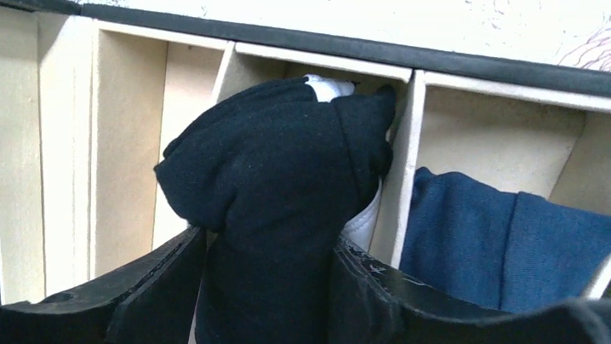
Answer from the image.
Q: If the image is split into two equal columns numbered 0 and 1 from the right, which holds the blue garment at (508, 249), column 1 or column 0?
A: column 0
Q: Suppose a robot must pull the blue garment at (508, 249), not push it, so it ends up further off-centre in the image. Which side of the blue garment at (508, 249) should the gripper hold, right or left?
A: right
